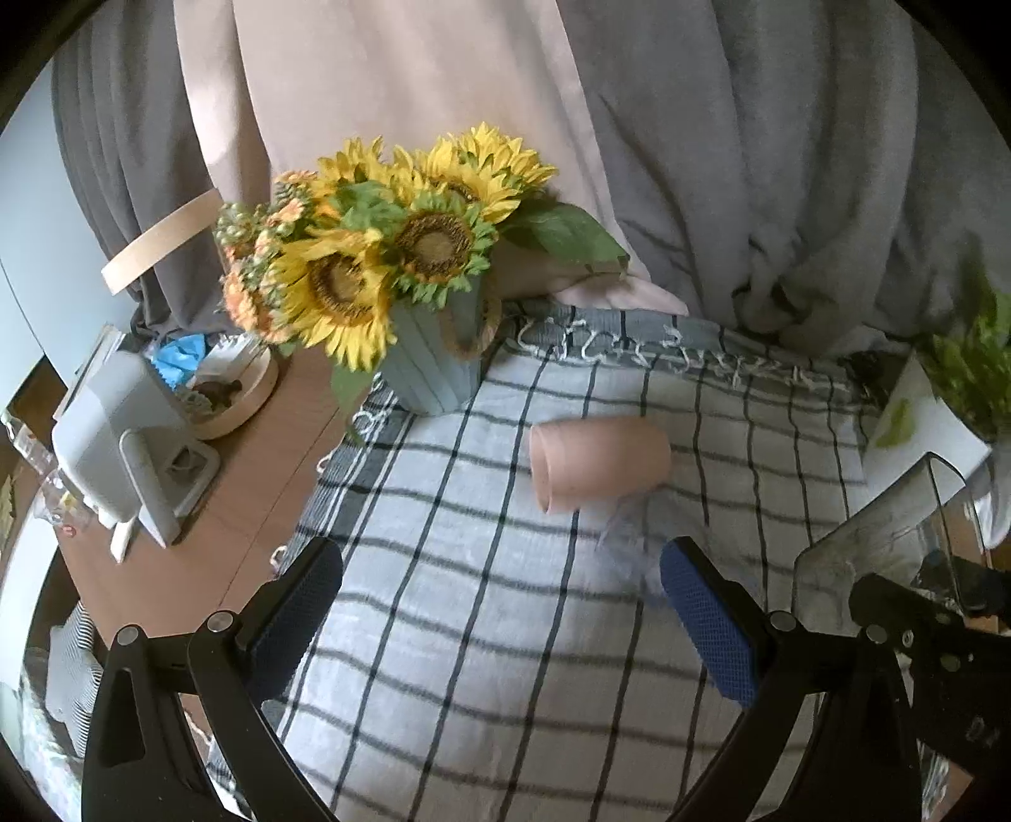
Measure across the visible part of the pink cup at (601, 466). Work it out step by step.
True span ~ 6.4 cm
Edges: (595, 417), (605, 498)
Apparent span = sqrt((605 - 595)**2 + (498 - 417)**2) = 82 px
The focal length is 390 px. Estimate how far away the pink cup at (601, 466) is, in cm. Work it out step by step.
Distance = focal length * true span / apparent span = 390 * 6.4 / 82 = 30.4 cm
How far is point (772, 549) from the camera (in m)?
0.270
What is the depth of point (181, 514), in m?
0.332
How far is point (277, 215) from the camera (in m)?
0.207
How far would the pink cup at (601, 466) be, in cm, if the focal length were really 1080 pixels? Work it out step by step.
Distance = focal length * true span / apparent span = 1080 * 6.4 / 82 = 84.3 cm
